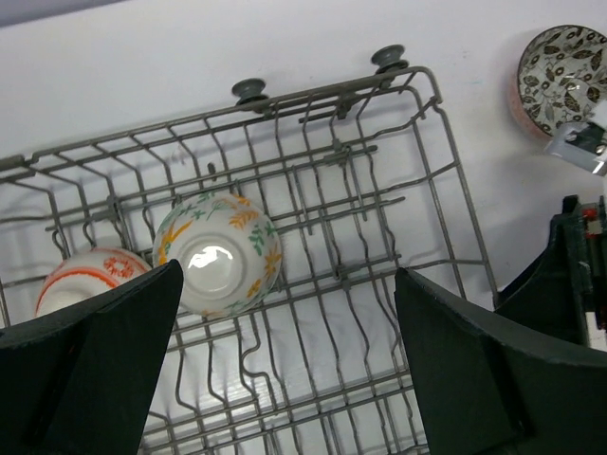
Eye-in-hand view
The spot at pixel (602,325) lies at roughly 23.8cm from the camera.
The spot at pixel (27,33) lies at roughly 37.3cm from the camera.
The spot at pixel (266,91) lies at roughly 38.9cm from the camera.
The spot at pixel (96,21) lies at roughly 37.9cm from the camera.
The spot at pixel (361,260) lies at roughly 38.5cm from the camera.
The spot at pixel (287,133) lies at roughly 38.7cm from the camera.
